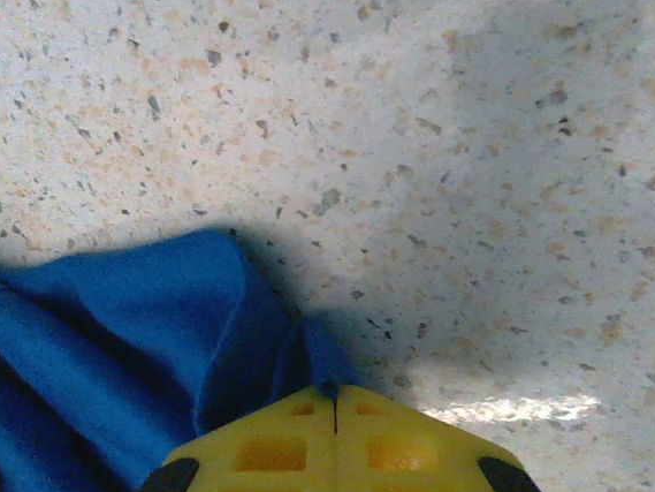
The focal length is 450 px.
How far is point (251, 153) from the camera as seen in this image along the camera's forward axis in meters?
0.098

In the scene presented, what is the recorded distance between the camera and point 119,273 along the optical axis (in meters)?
0.117

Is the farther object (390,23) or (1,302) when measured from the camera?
(1,302)

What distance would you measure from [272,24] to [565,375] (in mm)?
89

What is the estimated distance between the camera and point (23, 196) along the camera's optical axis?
130 millimetres

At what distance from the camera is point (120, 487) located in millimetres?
133

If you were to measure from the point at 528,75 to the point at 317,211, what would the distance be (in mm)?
47

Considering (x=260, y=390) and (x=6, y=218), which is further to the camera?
(x=6, y=218)

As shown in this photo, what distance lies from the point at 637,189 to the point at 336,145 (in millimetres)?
53

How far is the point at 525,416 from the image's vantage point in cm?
9.4

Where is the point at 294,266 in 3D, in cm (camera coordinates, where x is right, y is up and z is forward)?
(-0.8, -0.5, 10.3)

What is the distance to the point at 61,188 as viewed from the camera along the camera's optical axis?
0.404 ft

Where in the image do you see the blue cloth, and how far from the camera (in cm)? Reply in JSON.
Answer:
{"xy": [98, 330], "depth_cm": 12.7}

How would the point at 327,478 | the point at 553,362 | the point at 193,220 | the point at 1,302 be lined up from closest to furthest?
1. the point at 327,478
2. the point at 553,362
3. the point at 193,220
4. the point at 1,302

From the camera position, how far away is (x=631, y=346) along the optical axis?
0.081 meters

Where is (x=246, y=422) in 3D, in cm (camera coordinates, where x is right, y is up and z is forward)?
(-1.3, -2.9, 7.5)

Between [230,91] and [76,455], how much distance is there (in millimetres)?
116

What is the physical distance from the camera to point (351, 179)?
0.091 meters
